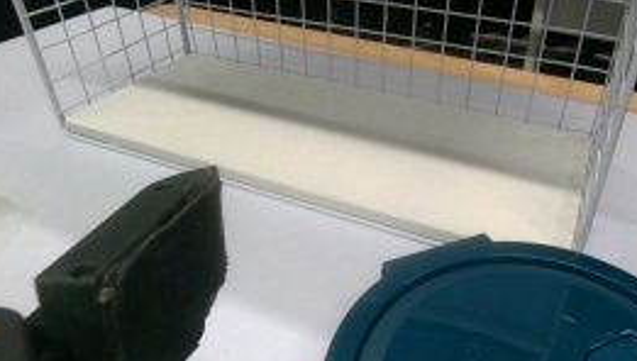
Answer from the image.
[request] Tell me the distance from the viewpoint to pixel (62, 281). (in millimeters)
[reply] It's about 67 mm away.
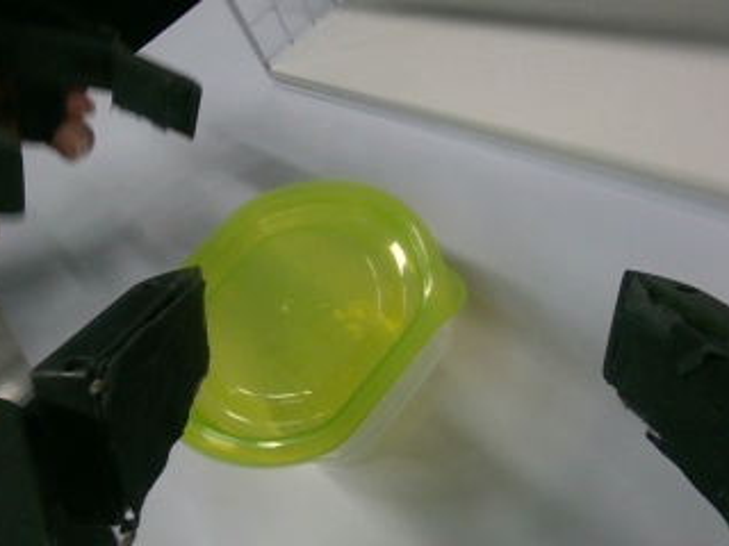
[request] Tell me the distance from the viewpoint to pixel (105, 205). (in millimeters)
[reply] It's about 351 mm away.
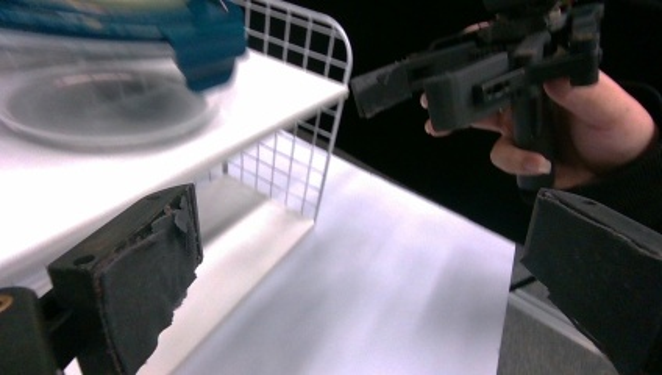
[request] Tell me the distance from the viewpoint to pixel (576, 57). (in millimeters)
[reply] It's about 148 mm away.
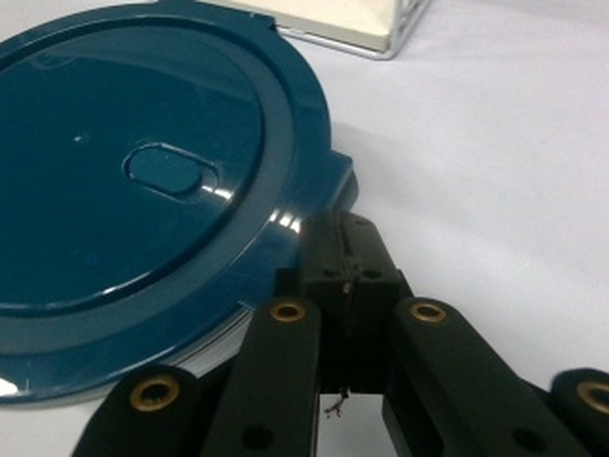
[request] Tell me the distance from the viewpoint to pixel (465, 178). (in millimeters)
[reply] It's about 191 mm away.
